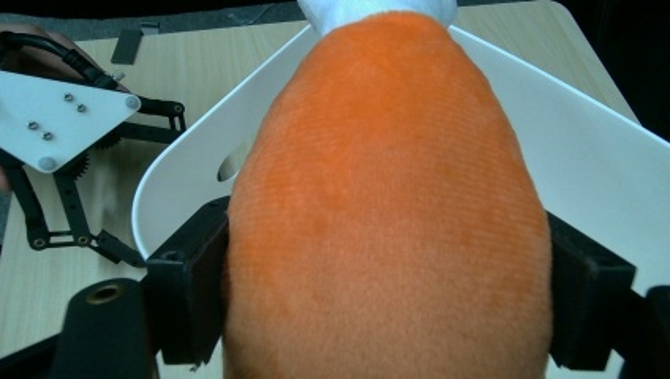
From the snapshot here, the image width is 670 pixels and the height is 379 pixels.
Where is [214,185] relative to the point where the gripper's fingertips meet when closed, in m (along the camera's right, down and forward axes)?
(-0.076, -0.009, 0.079)

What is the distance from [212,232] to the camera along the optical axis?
0.073 metres

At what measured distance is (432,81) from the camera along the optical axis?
0.230 ft

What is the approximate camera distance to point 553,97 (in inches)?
7.50

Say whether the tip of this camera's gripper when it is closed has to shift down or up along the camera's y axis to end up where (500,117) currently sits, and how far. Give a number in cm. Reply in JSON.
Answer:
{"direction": "up", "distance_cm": 2.2}

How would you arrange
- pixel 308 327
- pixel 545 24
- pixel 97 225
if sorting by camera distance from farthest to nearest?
pixel 545 24 > pixel 97 225 > pixel 308 327

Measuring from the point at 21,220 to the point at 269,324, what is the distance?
0.323 m

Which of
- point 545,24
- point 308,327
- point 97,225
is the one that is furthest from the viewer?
point 545,24

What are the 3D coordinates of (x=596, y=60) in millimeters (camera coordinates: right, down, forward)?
(297, -146, 386)

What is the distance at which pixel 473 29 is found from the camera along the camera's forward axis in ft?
1.285

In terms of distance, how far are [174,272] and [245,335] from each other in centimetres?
1.8

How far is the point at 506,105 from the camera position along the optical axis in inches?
8.39

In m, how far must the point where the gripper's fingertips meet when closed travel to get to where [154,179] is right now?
0.093

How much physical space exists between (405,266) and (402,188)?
0.014 m

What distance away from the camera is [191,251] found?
65 mm

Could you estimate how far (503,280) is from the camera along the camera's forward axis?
2.44 inches

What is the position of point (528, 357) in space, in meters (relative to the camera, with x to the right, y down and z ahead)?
(0.036, 0.031, 0.063)

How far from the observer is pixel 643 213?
19.7cm

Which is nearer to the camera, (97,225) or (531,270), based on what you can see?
(531,270)

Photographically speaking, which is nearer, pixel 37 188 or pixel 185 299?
pixel 185 299

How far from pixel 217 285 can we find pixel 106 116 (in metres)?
0.164

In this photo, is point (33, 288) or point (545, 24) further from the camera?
point (545, 24)

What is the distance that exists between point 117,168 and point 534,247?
0.330 metres

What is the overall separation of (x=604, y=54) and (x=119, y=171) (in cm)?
150.3

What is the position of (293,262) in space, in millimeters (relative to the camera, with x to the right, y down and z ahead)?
(-8, 14, 64)

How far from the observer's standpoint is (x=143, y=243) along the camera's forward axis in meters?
0.129

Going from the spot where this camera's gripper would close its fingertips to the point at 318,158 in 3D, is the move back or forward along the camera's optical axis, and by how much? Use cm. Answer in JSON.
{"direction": "back", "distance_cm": 4.6}
